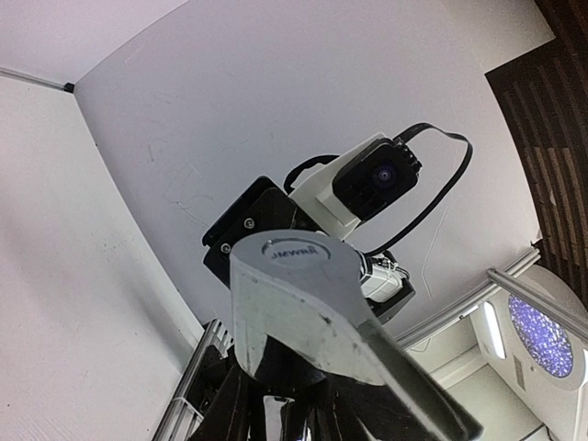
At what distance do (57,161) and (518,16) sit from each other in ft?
6.564

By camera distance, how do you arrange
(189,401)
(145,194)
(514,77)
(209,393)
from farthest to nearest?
(514,77)
(145,194)
(209,393)
(189,401)

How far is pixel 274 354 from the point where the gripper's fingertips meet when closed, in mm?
39

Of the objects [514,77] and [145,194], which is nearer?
[145,194]

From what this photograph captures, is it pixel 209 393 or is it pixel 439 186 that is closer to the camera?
pixel 209 393

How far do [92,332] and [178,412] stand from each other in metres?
0.209

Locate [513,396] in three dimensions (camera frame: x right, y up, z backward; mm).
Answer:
(3850, -3081, -3716)

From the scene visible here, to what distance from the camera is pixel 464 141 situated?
68.0cm

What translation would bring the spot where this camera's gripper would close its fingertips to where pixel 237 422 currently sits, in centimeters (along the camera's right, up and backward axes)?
(-1.1, 0.8, 3.8)

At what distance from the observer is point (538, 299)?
20.95 inches

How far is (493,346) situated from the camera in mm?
4153

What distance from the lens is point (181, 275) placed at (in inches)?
28.85

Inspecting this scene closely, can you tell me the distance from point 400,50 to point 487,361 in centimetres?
630.1

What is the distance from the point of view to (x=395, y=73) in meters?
0.659

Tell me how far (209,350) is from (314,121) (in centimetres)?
57.8

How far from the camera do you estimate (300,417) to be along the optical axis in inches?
2.44

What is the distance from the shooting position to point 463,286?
747mm

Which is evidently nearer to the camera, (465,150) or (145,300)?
(145,300)

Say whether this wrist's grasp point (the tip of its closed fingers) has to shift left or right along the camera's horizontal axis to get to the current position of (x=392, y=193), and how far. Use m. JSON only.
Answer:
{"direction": "right", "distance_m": 0.066}

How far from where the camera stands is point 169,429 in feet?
1.347

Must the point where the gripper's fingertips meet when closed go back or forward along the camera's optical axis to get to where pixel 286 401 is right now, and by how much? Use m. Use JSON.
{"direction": "back", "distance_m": 0.028}

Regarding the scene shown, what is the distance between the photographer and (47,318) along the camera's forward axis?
1.075 feet

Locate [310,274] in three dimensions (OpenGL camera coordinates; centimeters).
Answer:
(0.5, -1.2, -6.2)

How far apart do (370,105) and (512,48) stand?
1.195 metres

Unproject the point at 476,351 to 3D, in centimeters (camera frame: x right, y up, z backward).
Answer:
(364.2, -261.6, -485.2)

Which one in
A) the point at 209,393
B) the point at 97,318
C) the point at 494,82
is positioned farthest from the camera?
the point at 494,82

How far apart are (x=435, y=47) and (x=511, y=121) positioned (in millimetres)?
1826
